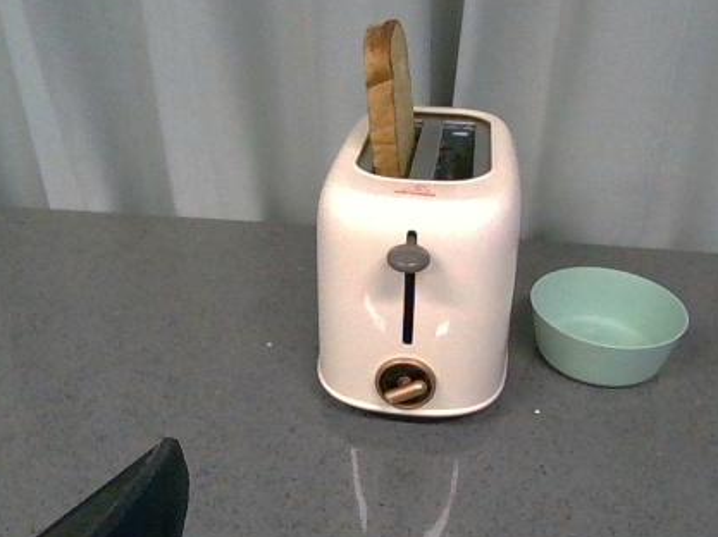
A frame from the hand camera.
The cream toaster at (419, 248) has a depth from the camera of 38 centimetres.
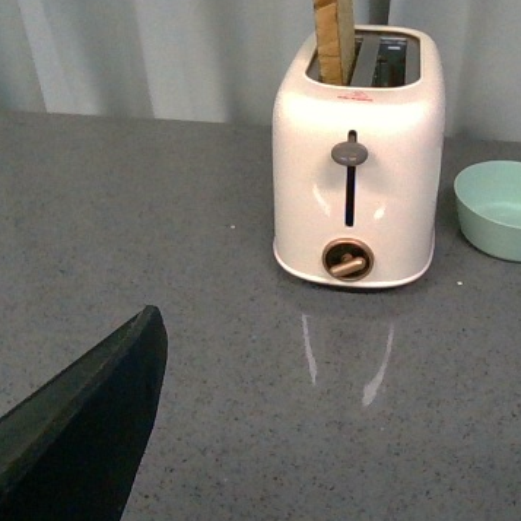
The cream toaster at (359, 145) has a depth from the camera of 38 centimetres.
